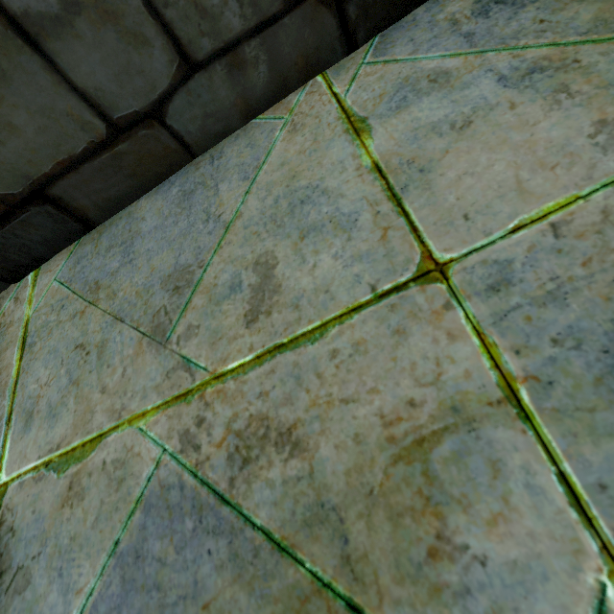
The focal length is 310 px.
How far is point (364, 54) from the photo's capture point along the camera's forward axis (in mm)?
859

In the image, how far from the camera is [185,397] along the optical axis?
26.5 inches

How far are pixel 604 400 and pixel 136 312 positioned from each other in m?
0.97

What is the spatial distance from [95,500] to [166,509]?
20 cm

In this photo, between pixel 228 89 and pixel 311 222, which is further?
pixel 228 89

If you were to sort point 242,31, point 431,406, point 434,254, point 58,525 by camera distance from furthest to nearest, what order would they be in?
point 242,31
point 58,525
point 434,254
point 431,406

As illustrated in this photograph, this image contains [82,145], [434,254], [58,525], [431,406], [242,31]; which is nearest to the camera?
[431,406]

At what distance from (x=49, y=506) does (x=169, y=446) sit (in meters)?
0.36

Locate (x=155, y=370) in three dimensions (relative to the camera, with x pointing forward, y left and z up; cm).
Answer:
(73, 36, -15)

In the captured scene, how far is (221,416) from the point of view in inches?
24.6

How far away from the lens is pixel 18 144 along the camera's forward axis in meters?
0.80

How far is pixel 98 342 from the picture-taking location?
85 centimetres

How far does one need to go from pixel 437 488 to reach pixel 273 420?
11.4 inches

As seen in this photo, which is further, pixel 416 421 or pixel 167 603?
pixel 167 603

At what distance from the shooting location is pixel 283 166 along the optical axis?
2.69ft

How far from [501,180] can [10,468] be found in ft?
4.40

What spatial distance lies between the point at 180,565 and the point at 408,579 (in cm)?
39

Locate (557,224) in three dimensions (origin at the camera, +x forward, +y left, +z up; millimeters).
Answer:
(513, -419, 137)

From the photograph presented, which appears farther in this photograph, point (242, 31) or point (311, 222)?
point (242, 31)

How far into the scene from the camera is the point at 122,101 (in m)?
0.80

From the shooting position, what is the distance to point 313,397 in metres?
0.57

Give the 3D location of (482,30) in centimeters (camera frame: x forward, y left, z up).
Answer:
(73, -41, 66)

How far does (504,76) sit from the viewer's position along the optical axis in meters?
0.66
